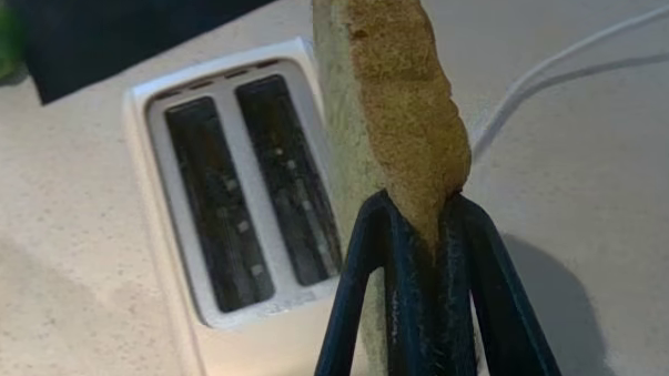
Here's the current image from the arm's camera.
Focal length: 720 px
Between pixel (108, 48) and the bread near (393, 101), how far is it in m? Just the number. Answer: 0.580
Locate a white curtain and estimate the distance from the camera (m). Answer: white curtain not found
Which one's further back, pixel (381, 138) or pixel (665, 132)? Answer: pixel (665, 132)
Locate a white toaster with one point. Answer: (237, 212)
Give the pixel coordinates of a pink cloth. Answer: not in view
